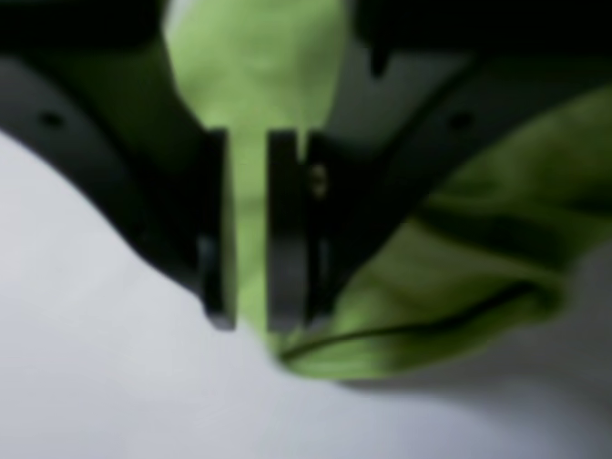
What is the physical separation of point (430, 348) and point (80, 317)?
7.18 inches

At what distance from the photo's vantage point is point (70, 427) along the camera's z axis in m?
0.224

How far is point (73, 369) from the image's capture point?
22.1 cm

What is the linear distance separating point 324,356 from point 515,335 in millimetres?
121

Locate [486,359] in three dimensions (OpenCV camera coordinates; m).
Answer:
(0.106, 0.077, 0.296)

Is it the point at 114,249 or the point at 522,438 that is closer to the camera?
the point at 114,249

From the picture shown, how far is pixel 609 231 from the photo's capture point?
0.311m

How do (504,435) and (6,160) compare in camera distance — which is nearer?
(6,160)

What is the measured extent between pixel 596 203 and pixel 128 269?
264 millimetres

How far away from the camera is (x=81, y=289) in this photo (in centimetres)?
21.8

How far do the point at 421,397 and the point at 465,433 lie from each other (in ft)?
0.132

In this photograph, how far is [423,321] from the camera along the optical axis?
10.53 inches

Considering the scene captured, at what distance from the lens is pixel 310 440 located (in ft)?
0.872

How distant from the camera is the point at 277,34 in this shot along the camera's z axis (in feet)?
0.762

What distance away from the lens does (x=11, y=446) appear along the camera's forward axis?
21.6cm

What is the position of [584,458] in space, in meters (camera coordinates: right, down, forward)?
(0.177, 0.147, 0.329)

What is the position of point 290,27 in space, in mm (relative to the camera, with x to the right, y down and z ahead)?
(-7, -93, 234)

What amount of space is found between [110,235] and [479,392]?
22.8 cm

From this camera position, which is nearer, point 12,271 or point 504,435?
point 12,271

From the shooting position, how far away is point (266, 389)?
0.254 metres
